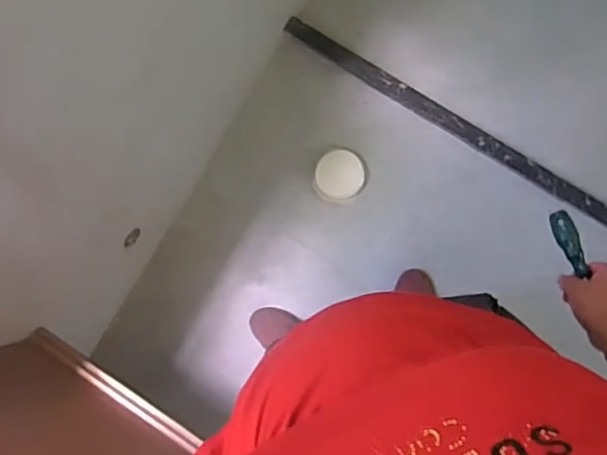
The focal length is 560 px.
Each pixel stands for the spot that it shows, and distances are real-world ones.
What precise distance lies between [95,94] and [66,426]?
57.5cm

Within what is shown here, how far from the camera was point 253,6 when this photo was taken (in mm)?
1240

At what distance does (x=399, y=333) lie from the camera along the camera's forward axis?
1.237 ft

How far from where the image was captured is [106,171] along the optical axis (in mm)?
1089

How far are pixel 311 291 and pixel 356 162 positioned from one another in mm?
324

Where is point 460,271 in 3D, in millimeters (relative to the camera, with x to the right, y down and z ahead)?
(367, 104, 1295)

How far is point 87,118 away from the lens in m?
1.023

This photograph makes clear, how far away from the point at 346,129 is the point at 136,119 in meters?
0.481

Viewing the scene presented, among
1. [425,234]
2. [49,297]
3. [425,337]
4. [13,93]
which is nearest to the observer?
[425,337]

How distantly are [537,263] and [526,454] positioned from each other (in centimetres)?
107.0

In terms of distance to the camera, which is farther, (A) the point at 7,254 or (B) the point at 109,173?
(B) the point at 109,173

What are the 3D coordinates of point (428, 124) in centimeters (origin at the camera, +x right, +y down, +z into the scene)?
(28.3, -23.5, 126.0)

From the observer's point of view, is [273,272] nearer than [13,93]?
No

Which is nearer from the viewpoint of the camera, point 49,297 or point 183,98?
point 49,297

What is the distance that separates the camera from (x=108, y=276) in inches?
47.30

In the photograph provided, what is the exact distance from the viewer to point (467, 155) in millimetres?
1244

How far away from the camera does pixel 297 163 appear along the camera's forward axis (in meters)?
1.359

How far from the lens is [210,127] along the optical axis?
1.286 m

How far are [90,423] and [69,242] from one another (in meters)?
0.324

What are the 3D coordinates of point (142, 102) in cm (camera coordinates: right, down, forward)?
(-31.6, -24.8, 112.0)

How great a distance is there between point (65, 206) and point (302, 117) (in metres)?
0.577

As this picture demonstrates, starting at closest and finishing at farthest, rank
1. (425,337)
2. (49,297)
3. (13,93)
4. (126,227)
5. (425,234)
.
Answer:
(425,337) → (13,93) → (49,297) → (126,227) → (425,234)

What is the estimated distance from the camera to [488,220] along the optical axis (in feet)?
4.123
